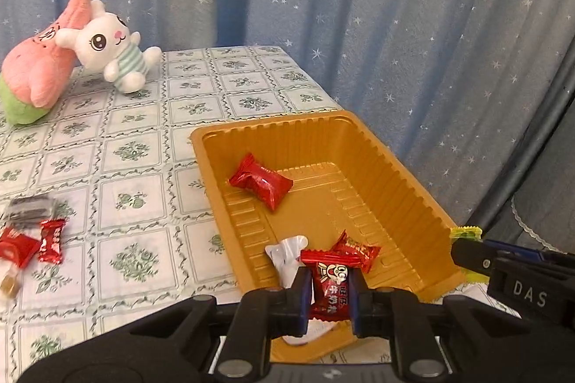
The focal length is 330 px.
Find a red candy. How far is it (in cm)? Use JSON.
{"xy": [329, 291], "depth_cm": 14.1}
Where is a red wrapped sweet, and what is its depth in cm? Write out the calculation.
Position in the image: (261, 181)
Opposite edges: (238, 167), (283, 197)
Span in pixels = √((283 - 238)² + (197 - 167)²) = 54 px
Real span ≈ 6.1 cm
Distance = focal length × real span / span in pixels = 330 × 6.1 / 54 = 37.3 cm
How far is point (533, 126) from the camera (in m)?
1.025
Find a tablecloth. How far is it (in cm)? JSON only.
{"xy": [135, 164], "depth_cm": 36.1}
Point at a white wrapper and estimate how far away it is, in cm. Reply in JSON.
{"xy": [288, 258], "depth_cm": 29.7}
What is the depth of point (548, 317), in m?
0.101
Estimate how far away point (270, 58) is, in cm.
66.6
